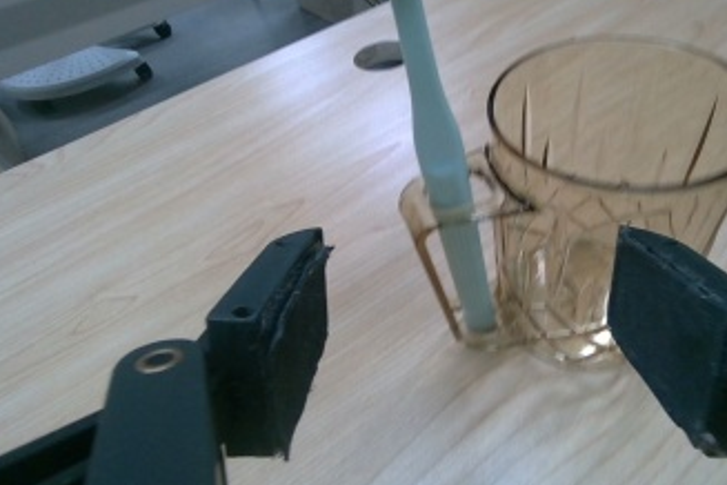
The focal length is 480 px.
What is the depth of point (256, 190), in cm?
29.0
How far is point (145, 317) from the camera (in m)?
0.235
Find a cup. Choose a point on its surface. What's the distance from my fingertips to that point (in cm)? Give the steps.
Where the fingertips would meet: pixel (459, 265), depth ≈ 11.4 cm
Cup: pixel (632, 119), depth ≈ 17.8 cm
Ahead = object depth - fingertip depth = 17.8 - 11.4 = 6.4 cm
Right of the fingertips ≈ 7.0 cm
Down from the fingertips ≈ -5.0 cm
Distance = √(ahead² + right² + down²) = √(6.4² + 7.0² + (-5.0)²) = 10.7 cm
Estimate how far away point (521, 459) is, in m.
0.171
